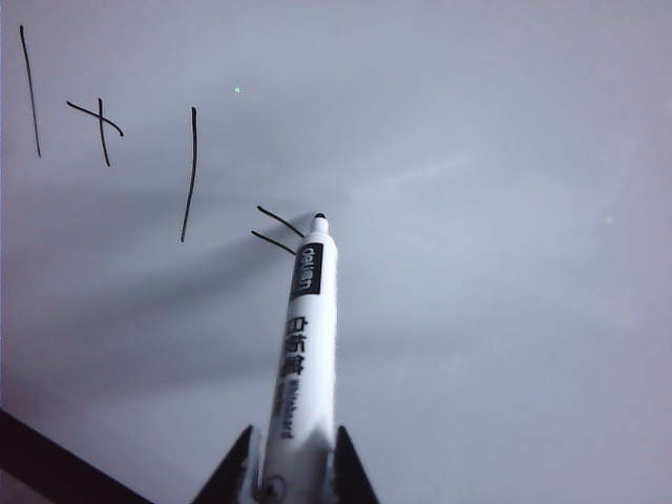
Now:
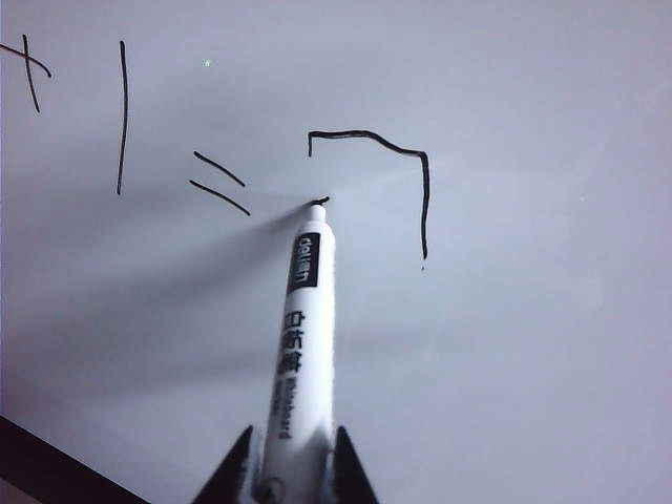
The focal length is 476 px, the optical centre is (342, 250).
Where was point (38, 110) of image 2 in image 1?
[108, 165]
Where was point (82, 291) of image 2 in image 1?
[141, 327]
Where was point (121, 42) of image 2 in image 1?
[193, 108]
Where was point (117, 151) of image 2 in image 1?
[183, 203]
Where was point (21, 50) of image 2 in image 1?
[96, 112]
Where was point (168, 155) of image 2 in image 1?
[232, 208]
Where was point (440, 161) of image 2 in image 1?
[497, 221]
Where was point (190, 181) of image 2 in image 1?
[252, 231]
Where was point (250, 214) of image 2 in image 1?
hidden
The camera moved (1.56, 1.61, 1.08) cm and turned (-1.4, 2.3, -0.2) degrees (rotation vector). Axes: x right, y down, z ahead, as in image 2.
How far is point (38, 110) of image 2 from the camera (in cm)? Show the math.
Match in image 1: (108, 165)
Lens distortion: small
With the camera's turn undone = (108, 165) rotated by (1.4, -2.3, 0.2) degrees = (83, 150)
Disparity in x = 83 - 38 = 45 px
Pixels from centre = 83 - 342 = -259 px
Depth = (focal length * move right - pixels from centre * move ahead) / disparity = (476 * 1.56 - (-259) * 1.08) / 45 = (742.56 - (-279.72)) / 45 = 1022.28 / 45 = 22.7 cm
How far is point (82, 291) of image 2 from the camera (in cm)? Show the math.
Match in image 1: (141, 327)
Lens distortion: small
With the camera's turn undone = (141, 327) rotated by (1.4, -2.3, 0.2) degrees = (119, 316)
Disparity in x = 119 - 82 = 37 px
Pixels from centre = 119 - 342 = -223 px
Depth = (focal length * move right - pixels from centre * move ahead) / disparity = (476 * 1.56 - (-223) * 1.08) / 37 = (742.56 - (-240.84)) / 37 = 983.4 / 37 = 26.6 cm
